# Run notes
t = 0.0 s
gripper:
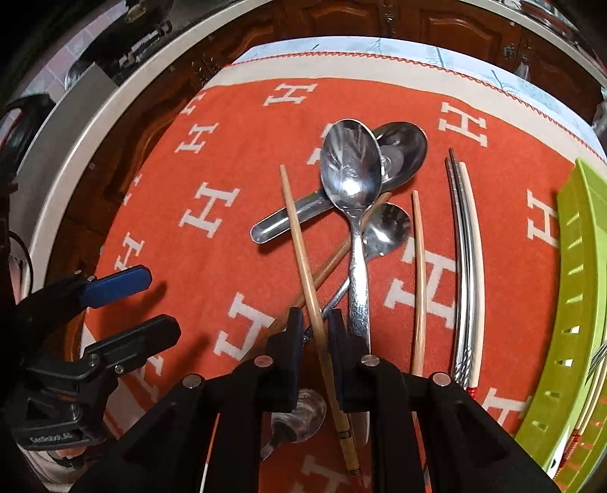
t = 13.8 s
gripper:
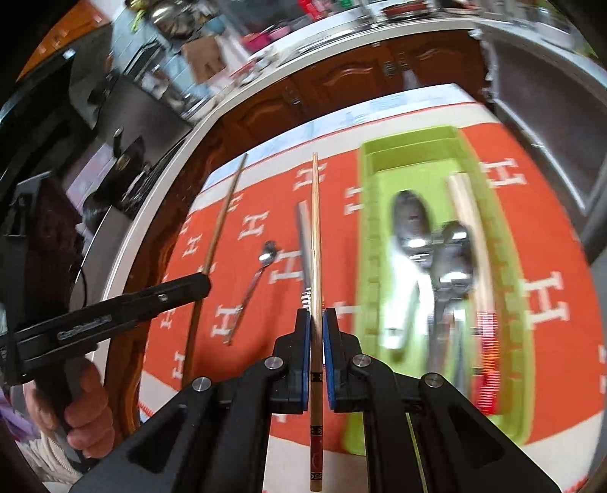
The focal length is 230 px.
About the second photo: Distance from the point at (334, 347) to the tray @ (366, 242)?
110 millimetres

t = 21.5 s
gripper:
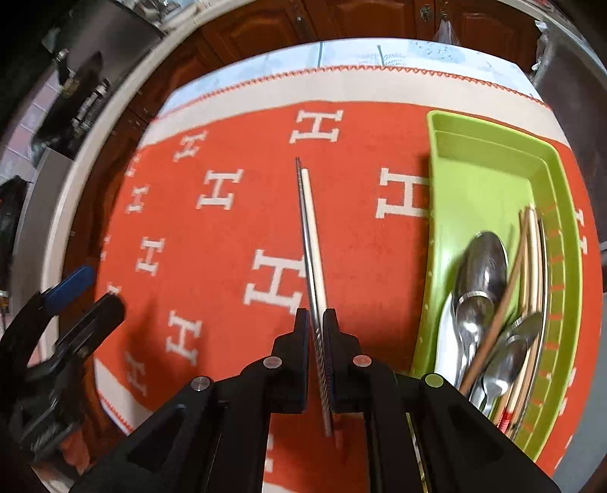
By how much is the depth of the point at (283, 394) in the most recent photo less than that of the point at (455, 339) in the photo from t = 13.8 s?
81 millimetres

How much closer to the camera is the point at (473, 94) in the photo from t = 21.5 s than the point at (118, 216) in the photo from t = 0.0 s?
53 millimetres

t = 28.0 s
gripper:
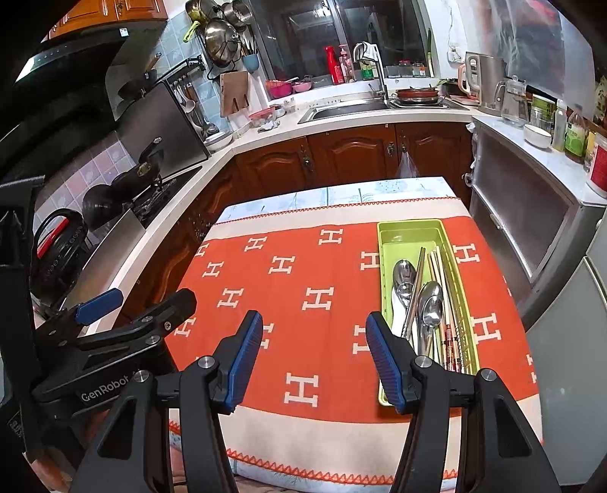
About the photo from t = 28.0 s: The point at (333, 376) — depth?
283 millimetres

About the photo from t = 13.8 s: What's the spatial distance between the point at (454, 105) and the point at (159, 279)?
781 millimetres

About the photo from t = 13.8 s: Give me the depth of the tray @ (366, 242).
178 millimetres

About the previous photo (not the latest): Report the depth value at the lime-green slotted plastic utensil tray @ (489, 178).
144 millimetres

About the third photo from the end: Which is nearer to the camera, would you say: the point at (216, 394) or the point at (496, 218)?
The point at (216, 394)

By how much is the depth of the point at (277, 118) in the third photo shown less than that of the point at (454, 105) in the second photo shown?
58 millimetres

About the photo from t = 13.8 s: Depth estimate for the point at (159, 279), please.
541 millimetres

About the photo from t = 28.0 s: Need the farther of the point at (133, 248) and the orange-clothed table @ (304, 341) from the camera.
The point at (133, 248)

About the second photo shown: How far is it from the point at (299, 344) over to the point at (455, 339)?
133 millimetres

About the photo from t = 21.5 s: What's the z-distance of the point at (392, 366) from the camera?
143 millimetres

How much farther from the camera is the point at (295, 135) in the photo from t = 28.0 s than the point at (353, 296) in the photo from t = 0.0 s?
747 millimetres

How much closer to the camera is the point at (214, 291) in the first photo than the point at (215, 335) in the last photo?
222 millimetres

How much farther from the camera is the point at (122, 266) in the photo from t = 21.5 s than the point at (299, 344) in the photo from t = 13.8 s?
162 millimetres

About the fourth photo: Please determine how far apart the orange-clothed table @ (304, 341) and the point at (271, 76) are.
1606 millimetres

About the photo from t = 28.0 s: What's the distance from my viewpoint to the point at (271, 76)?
1173 millimetres

